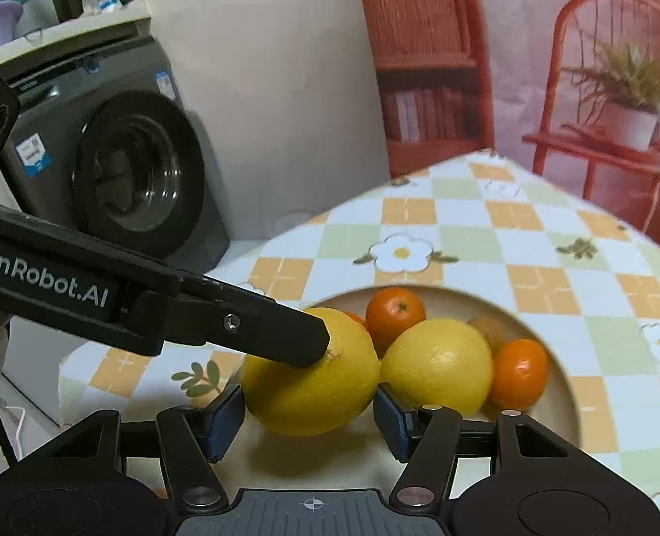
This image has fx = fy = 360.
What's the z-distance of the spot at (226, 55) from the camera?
91.1 centimeters

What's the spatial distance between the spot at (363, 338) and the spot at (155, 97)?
99.6 centimeters

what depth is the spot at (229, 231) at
134.6 centimeters

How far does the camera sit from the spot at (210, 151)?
113.4 centimeters

